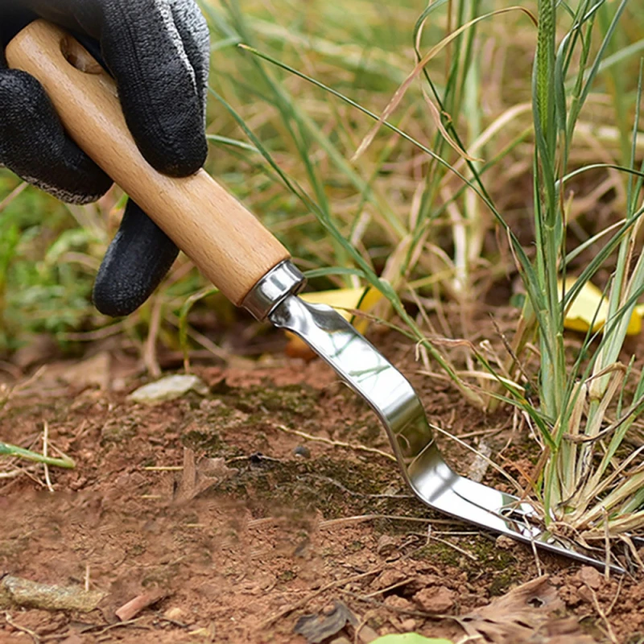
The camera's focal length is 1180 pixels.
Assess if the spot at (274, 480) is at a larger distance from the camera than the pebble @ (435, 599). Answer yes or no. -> yes
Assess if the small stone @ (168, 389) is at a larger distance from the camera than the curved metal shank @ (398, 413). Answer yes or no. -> yes
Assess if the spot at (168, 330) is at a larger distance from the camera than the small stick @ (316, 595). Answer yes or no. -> yes
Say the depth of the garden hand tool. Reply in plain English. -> I'd estimate 433 millimeters.
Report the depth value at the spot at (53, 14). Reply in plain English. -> 453 millimeters from the camera.
